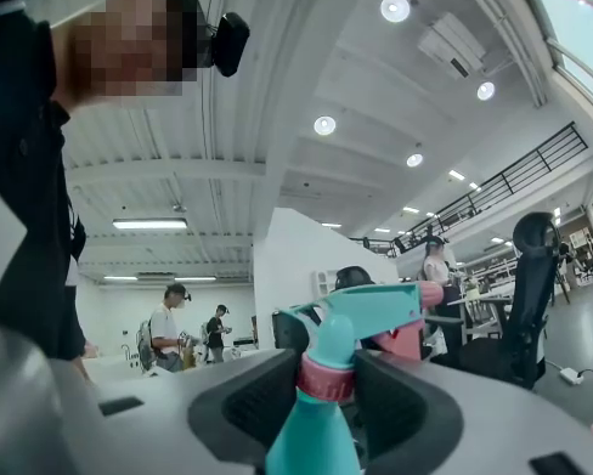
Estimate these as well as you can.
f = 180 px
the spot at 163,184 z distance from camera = 2.22 meters.
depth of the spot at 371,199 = 7.21 meters.
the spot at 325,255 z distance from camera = 4.35 meters.
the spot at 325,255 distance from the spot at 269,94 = 3.51 meters.
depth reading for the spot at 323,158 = 5.48 meters.
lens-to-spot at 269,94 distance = 1.42 meters.
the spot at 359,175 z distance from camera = 6.18 meters.
